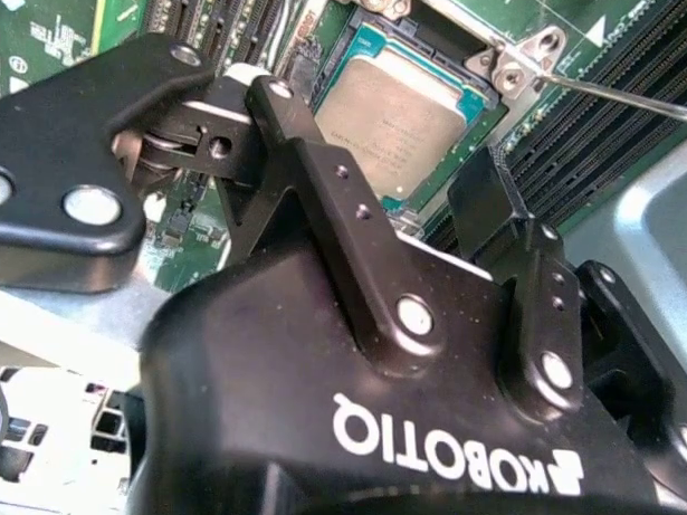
The surface at (70, 427) and the surface at (580, 66) differ in depth, and the closer of them is the surface at (580, 66).
Between the surface at (266, 68) and the surface at (552, 431), the one that lies farther from the camera is the surface at (266, 68).
From the viewpoint of this photo, the surface at (555, 50) is 0.128 m away.
The camera depth at the surface at (425, 139) is 0.142 m.
The distance between the lens and the surface at (469, 337) is 0.072 m.
